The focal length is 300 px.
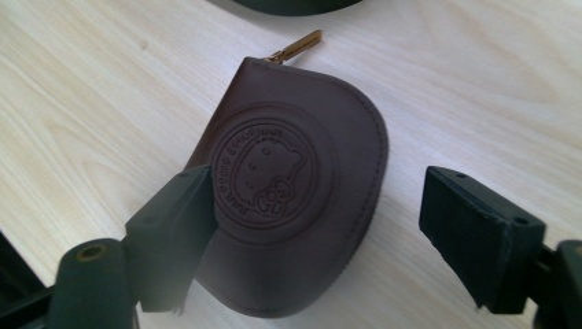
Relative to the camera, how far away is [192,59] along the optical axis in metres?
0.178

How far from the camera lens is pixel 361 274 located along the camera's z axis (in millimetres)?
142

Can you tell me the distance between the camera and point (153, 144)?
176 mm

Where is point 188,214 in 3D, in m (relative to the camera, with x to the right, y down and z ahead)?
(-0.026, 0.013, 0.077)

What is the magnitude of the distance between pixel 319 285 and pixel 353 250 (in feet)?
0.065

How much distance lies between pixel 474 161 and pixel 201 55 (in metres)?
0.158

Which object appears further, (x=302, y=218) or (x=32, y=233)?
(x=32, y=233)

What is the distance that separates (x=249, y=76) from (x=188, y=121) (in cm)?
5.4

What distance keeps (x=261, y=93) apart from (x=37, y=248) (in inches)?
6.80

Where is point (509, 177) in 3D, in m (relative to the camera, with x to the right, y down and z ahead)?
(0.100, 0.006, 0.135)

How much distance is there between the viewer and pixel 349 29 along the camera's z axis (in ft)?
0.525

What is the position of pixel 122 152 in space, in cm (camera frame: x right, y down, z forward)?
(-10.2, -0.7, 18.0)

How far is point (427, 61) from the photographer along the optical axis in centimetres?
14.9

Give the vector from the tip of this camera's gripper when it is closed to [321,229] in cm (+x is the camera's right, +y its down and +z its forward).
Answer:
(0.4, 2.0, 0.9)

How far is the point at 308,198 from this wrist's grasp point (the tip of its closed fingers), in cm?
1.5

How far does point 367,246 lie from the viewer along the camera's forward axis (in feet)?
0.471

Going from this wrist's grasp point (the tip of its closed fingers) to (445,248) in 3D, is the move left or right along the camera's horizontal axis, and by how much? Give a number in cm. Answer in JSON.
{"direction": "right", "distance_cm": 3.6}

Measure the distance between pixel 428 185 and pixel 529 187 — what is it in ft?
0.247

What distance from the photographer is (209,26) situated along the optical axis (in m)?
0.178

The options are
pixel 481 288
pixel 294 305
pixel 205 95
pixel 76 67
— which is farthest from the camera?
pixel 76 67

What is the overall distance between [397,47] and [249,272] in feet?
0.431

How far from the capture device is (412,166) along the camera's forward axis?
0.474 ft

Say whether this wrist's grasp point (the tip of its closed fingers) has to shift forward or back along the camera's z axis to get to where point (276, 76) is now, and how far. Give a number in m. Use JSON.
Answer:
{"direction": "forward", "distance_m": 0.025}

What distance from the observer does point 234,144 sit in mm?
135

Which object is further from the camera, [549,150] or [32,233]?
[32,233]

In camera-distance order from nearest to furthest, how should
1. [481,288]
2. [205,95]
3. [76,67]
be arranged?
1. [481,288]
2. [205,95]
3. [76,67]

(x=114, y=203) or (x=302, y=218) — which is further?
(x=114, y=203)
